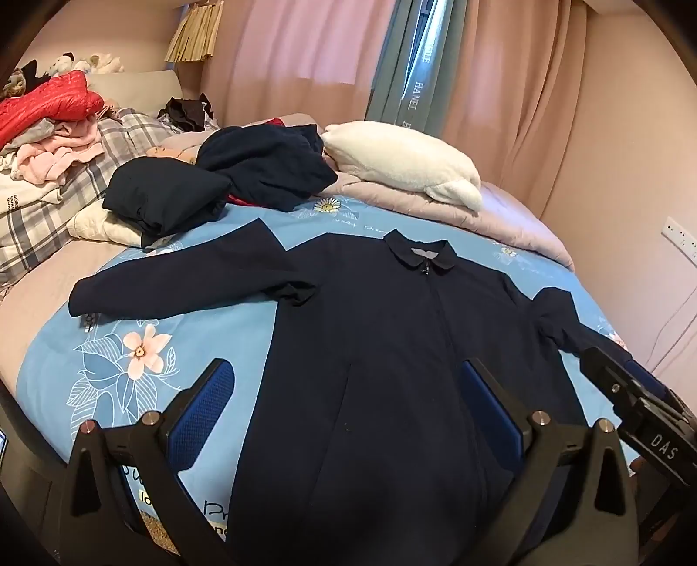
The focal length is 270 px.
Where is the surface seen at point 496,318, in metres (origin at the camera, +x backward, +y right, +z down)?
(-0.452, 0.280, 0.063)

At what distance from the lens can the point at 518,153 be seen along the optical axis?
4.076 ft

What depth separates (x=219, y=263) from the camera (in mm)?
415

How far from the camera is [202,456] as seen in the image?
19.7cm

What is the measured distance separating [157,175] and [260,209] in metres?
0.29

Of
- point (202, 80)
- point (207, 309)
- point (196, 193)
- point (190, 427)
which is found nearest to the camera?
point (190, 427)

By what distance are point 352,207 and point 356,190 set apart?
0.250 ft

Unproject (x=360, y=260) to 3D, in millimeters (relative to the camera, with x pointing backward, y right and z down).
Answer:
(-524, 23, -49)

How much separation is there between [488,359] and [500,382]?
0.151 ft

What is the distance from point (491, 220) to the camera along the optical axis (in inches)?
32.13

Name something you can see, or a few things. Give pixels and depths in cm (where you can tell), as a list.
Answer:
- dark navy zip jacket (383, 330): 38.6 cm
- lilac quilt (479, 210): 79.0 cm
- folded dark garment (166, 195): 41.8 cm
- blue floral bedsheet (191, 330): 32.0 cm
- red jacket (48, 99)
- white pillow (401, 156): 74.1 cm

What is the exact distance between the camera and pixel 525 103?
41.26 inches

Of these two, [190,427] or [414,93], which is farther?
[414,93]

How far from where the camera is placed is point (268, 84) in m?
1.14

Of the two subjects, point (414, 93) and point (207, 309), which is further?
point (414, 93)

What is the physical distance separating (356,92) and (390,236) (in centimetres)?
108.1

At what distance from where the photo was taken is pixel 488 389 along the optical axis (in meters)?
0.08

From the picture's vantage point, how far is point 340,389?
0.29 m
